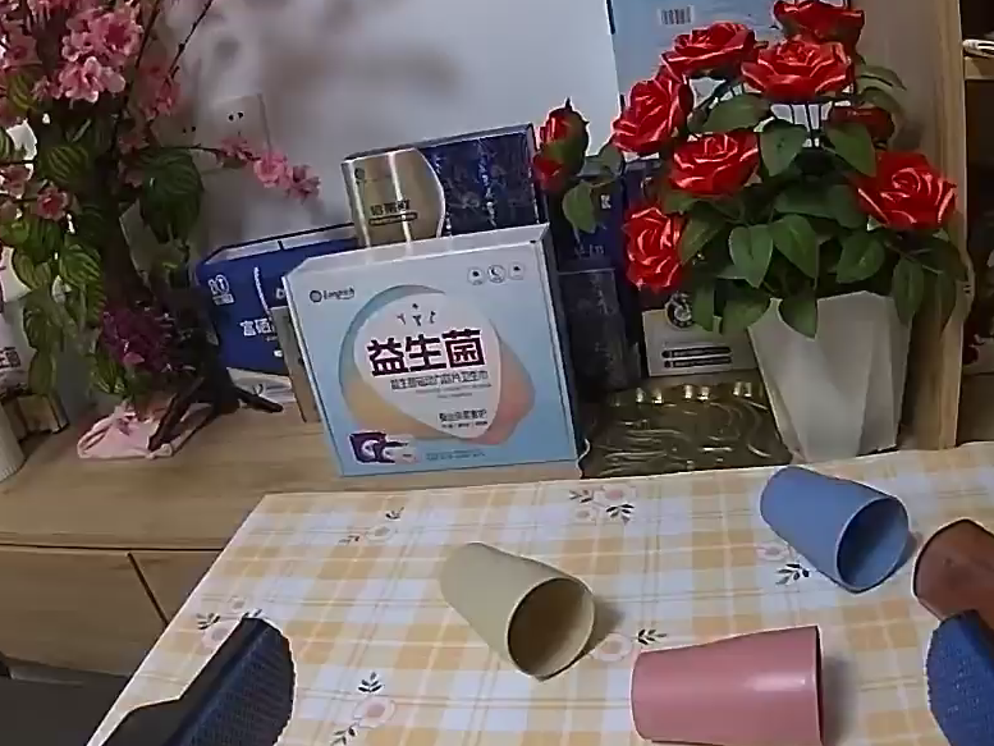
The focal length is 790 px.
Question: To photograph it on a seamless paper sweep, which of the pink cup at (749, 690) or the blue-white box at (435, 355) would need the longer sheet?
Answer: the blue-white box

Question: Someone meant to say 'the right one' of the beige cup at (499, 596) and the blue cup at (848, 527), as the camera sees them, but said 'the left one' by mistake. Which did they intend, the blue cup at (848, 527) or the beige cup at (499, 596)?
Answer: the blue cup

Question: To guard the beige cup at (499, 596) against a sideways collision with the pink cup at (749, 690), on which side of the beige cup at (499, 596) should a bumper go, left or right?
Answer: right

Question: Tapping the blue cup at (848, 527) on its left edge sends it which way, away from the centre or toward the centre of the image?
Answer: away from the centre

